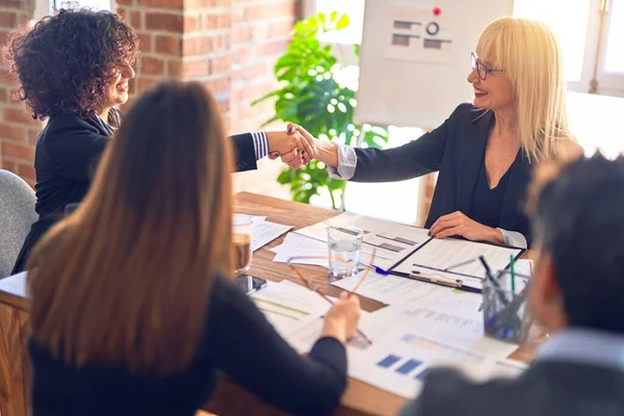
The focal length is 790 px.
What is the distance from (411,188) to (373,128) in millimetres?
448

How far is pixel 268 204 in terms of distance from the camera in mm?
2275

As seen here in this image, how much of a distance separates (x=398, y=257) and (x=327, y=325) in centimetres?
50

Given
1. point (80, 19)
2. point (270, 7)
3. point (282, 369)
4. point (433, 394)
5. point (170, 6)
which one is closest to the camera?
point (433, 394)

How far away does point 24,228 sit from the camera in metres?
2.20

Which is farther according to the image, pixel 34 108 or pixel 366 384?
pixel 34 108

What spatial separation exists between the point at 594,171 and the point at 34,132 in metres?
2.98

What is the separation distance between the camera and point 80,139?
81.6 inches

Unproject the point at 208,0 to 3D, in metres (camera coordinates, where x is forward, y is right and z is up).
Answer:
(2.98, -0.39, 0.78)

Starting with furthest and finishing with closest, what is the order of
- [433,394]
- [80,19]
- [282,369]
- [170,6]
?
[170,6]
[80,19]
[282,369]
[433,394]

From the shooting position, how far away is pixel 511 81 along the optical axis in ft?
7.38

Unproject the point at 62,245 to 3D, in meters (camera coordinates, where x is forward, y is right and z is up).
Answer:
(1.15, -0.36, -0.06)

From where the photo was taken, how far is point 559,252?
0.91 metres

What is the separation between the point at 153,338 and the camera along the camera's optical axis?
110cm

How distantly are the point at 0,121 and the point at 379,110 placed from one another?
5.66 ft

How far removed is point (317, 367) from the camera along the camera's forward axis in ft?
4.05

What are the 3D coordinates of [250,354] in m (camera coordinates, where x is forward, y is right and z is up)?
(1.16, -0.09, -0.21)

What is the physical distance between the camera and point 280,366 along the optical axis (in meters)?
1.18

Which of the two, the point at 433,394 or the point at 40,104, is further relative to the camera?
the point at 40,104

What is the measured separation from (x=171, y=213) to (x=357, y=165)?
1.41 metres

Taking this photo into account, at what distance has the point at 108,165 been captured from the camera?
113 centimetres

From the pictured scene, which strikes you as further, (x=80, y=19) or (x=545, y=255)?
(x=80, y=19)

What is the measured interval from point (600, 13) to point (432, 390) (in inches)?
98.6
